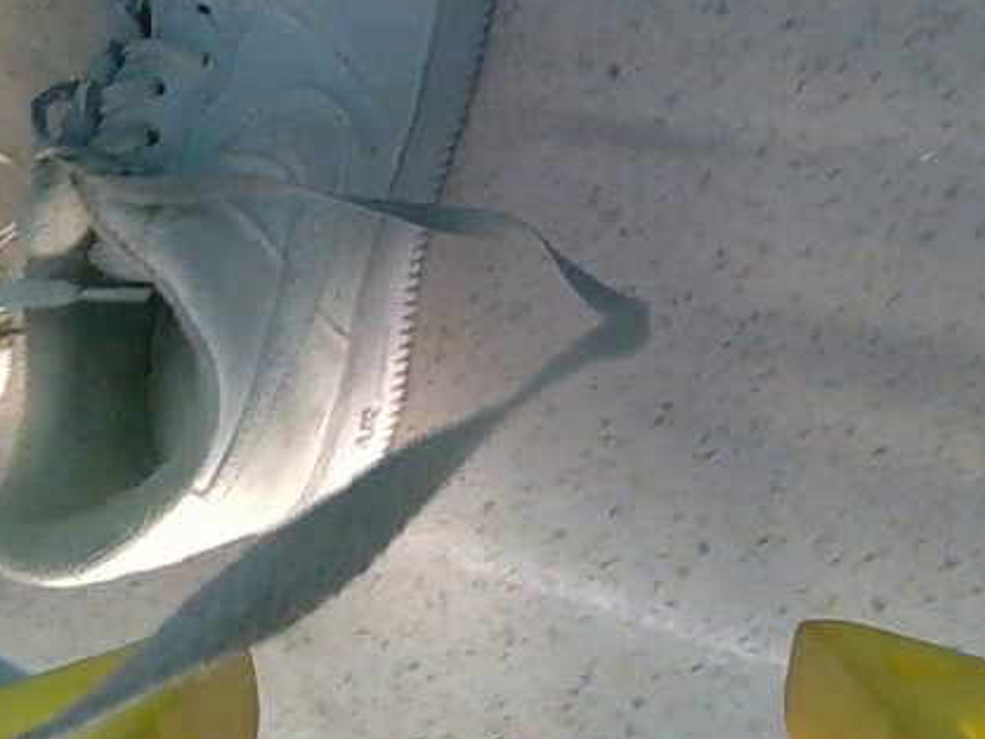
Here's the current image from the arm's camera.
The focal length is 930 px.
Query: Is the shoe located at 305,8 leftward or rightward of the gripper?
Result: left
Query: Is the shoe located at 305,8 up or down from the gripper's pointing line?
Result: up
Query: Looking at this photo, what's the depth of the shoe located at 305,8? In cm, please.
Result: approximately 25.3 centimetres
